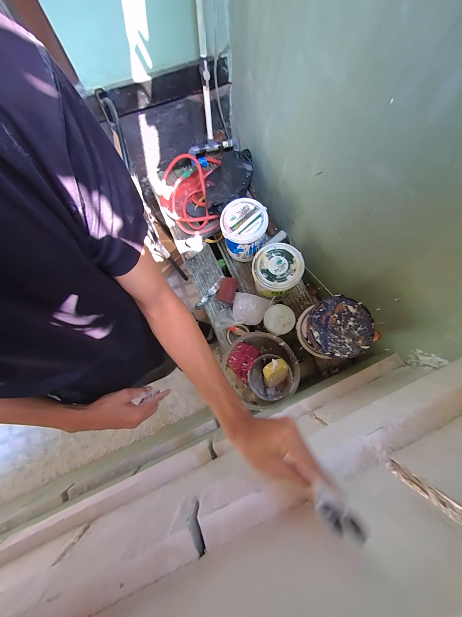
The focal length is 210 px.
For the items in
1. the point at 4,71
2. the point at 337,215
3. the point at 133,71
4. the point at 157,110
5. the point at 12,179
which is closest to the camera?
the point at 4,71

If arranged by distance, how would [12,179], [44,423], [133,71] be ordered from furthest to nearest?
[133,71] → [44,423] → [12,179]

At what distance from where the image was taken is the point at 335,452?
1.053 feet

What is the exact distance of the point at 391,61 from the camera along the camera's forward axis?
352mm

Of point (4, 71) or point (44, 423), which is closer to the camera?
point (4, 71)

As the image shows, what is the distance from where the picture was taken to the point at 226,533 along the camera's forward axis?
0.300m

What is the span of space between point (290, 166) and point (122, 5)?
0.643m

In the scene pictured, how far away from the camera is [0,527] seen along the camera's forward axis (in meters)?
0.763

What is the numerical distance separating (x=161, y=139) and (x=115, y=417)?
43.20 inches

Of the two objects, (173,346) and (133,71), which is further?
(133,71)

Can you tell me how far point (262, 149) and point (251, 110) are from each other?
130 mm

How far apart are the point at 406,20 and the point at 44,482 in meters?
2.200

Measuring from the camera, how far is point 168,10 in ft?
2.122

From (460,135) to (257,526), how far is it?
0.639 meters

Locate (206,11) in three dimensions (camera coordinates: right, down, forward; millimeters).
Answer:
(-73, -891, 641)

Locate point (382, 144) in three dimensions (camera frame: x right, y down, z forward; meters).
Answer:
(0.303, -0.329, 0.428)

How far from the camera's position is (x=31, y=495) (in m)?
1.222

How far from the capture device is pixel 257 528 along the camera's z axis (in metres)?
0.298

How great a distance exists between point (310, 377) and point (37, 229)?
91.8cm

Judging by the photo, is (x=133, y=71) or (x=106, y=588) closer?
(x=106, y=588)

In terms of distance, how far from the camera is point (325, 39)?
45.5 centimetres

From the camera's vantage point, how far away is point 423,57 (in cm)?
31.9

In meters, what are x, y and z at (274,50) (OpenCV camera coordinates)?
(0.123, -0.729, 0.605)
